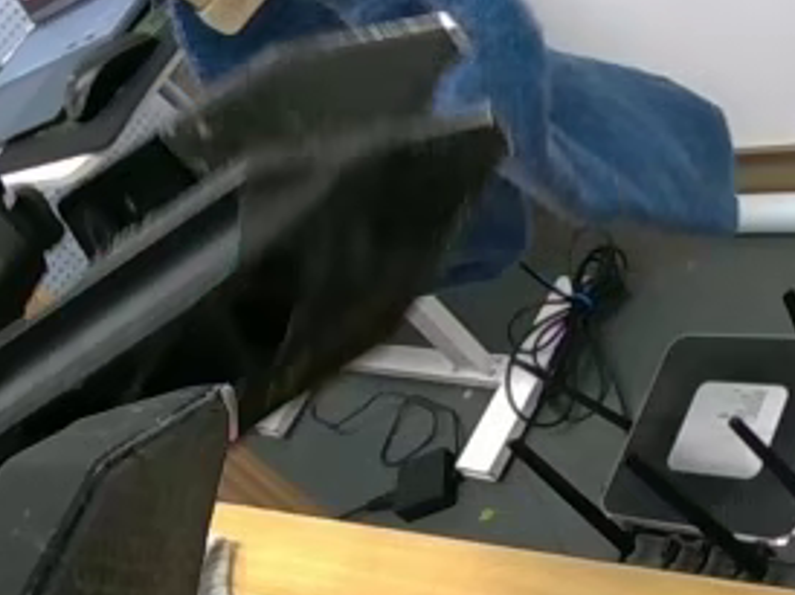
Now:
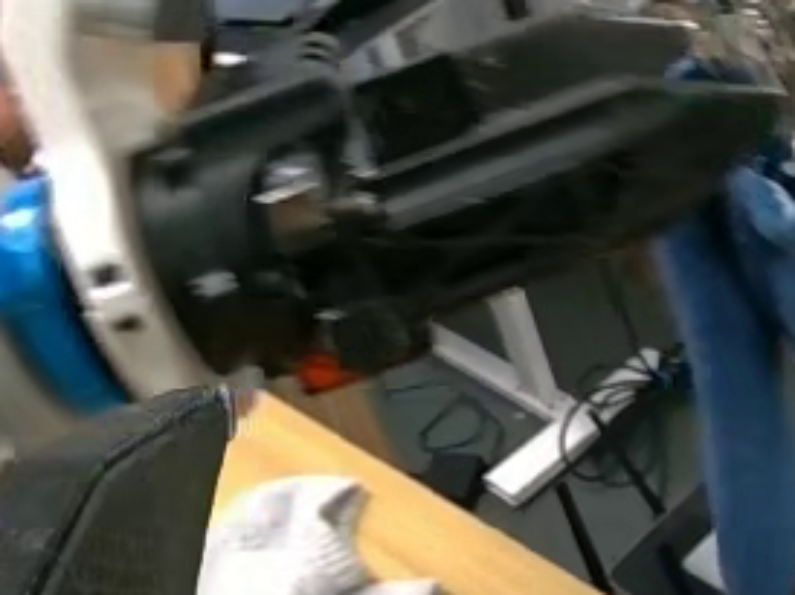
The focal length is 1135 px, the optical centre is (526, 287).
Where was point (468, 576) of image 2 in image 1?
[348, 583]
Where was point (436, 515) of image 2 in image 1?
[306, 535]
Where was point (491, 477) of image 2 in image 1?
[462, 463]
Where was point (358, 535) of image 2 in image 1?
[234, 590]
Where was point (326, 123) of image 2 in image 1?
moved
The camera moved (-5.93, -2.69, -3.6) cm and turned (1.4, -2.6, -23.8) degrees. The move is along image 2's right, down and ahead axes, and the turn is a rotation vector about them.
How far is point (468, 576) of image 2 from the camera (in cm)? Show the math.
In image 1: (348, 583)
Lens distortion: small
Without the rotation = (348, 583) rotated by (-1.4, 2.6, 23.8) degrees = (289, 523)
Shift in x = 289 - 468 = -179 px
Pixels from centre = 289 - 526 = -237 px
Depth = (focal length × move right - pixels from centre × move ahead) / shift = (1135 × (-5.93) - (-237) × (-3.6)) / (-179) = (-6730.55 - 853.2) / (-179) = -7583.75 / (-179) = 42.4 cm
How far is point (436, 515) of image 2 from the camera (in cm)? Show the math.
In image 1: (306, 535)
Lens distortion: small
Without the rotation = (306, 535) rotated by (-1.4, 2.6, 23.8) degrees = (270, 462)
Shift in x = 270 - 436 = -166 px
Pixels from centre = 270 - 526 = -256 px
Depth = (focal length × move right - pixels from centre × move ahead) / shift = (1135 × (-5.93) - (-256) × (-3.6)) / (-166) = (-6730.55 - 921.6) / (-166) = -7652.15 / (-166) = 46.1 cm
